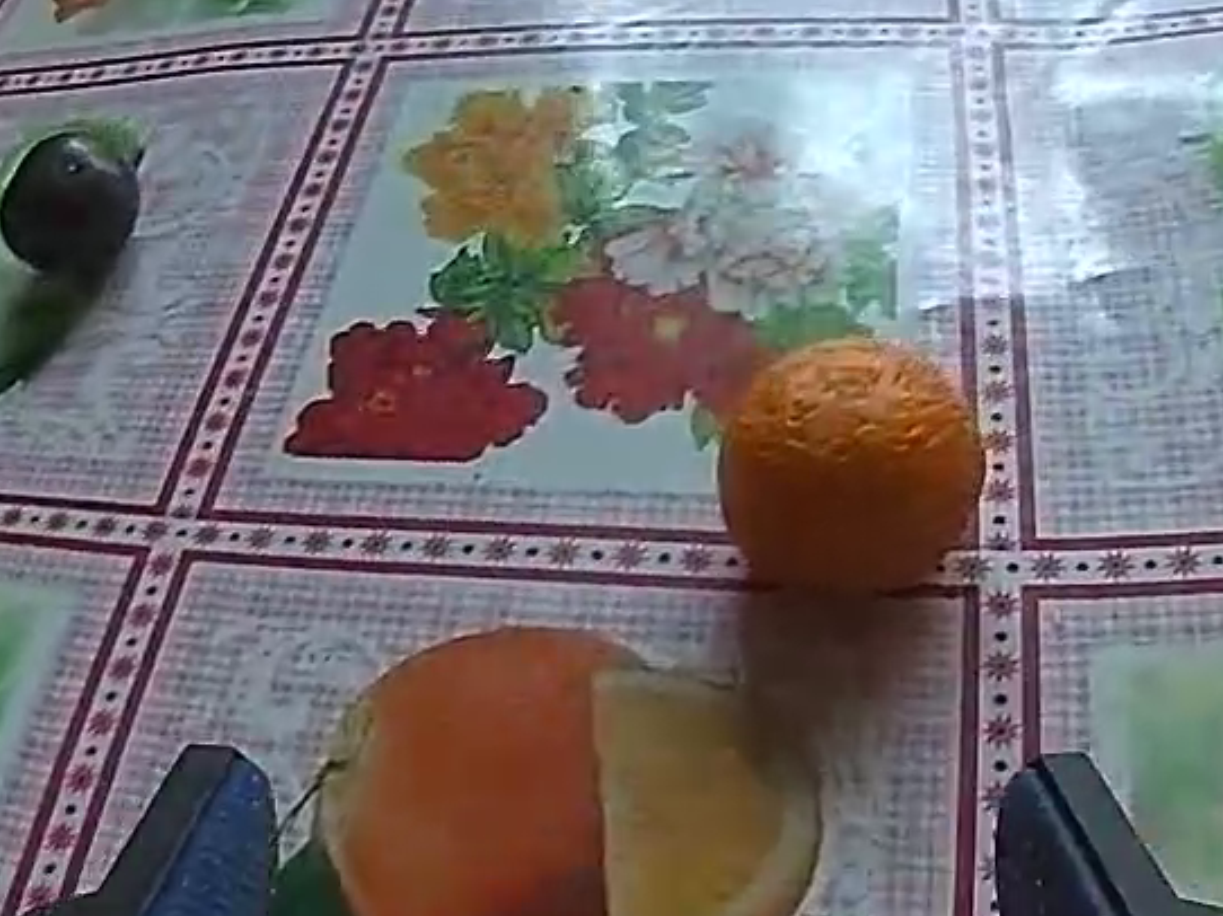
How far does the small orange lie from the point of view of this shot (cm)? Round it.
Answer:
around 17 cm
Give your best guess for how wide the small orange is. Report lengths in cm. Round it.
Answer:
around 3 cm
